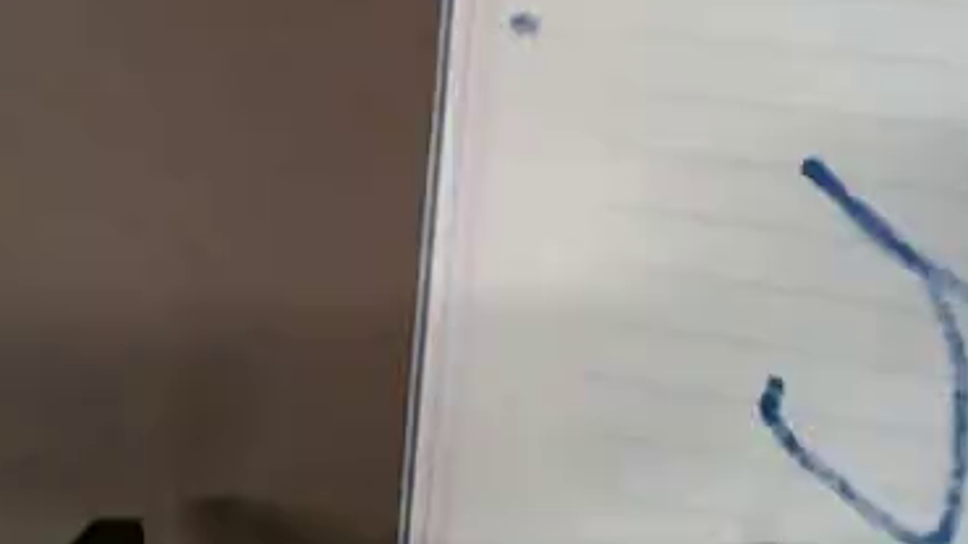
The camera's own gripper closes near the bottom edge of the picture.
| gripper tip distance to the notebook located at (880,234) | 7.8 cm |
